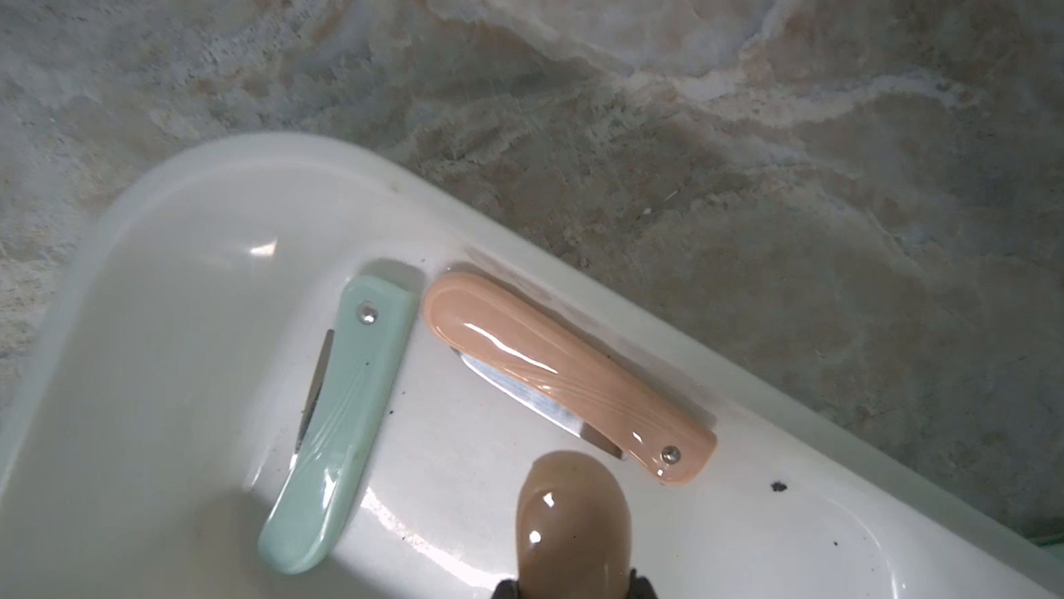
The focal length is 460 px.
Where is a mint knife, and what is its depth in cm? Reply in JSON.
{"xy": [327, 420], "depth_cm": 14.3}
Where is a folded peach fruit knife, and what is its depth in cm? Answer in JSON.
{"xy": [572, 525], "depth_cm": 8.7}
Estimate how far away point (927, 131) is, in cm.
14.0
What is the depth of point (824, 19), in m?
0.136
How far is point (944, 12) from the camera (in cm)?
13.6
